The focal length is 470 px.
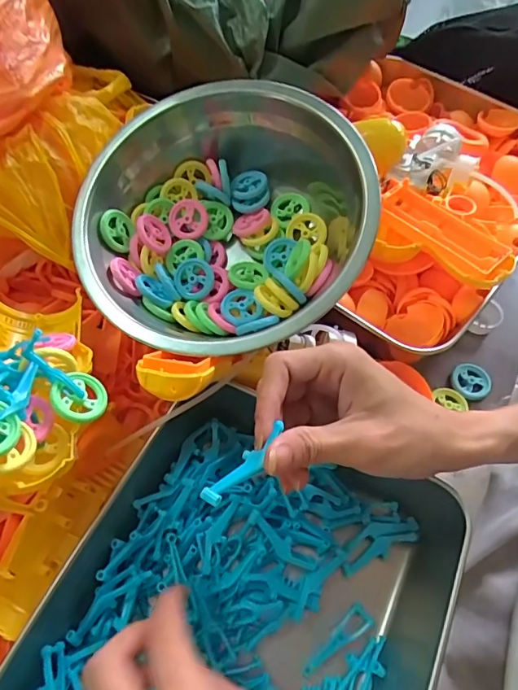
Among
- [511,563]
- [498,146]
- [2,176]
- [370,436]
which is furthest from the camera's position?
[498,146]

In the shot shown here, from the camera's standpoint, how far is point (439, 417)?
25.3cm

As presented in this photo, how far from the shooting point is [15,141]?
0.321m

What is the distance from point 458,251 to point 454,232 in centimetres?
2.3

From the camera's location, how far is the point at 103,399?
26.6 centimetres

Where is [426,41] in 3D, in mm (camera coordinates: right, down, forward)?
(166, -302, 468)

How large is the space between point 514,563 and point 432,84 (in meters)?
0.449

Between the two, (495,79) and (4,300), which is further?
(495,79)

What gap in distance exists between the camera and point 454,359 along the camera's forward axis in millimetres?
382

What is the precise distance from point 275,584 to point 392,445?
12.8 centimetres

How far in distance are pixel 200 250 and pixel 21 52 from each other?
0.561 ft

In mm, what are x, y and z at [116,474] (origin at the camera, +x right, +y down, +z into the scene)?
(-97, 89, 322)

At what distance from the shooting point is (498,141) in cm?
44.7

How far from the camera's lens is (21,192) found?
31.5 centimetres

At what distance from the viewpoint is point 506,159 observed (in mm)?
431

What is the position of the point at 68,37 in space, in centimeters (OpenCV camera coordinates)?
(-17.7, -28.5, 43.6)

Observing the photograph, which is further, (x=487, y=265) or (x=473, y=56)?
(x=473, y=56)

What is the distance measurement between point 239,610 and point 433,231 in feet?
0.949

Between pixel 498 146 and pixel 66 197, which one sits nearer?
pixel 66 197

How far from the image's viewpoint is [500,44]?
44.1 cm

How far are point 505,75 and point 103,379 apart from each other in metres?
0.454

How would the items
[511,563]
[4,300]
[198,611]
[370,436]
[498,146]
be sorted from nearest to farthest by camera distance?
1. [370,436]
2. [198,611]
3. [4,300]
4. [511,563]
5. [498,146]

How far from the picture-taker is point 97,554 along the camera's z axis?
0.969ft
